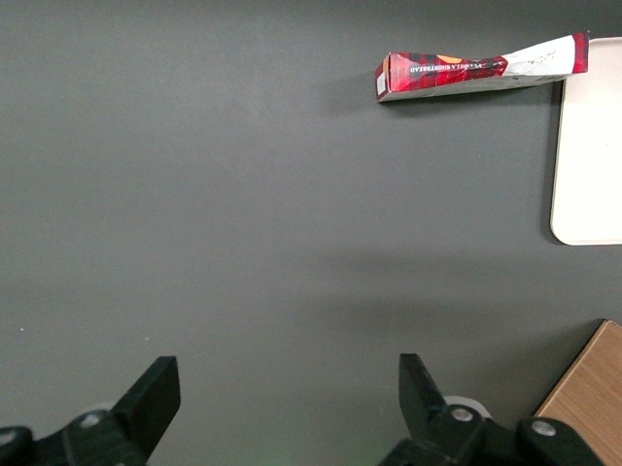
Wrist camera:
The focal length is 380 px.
- Vertical direction from the gripper axis to the cookie box near <481, 69> in wrist view: Up
- L/R of the cookie box near <481, 69> w.r.t. gripper: Right
- the cookie box near <481, 69> distance from viewpoint: 389 millimeters
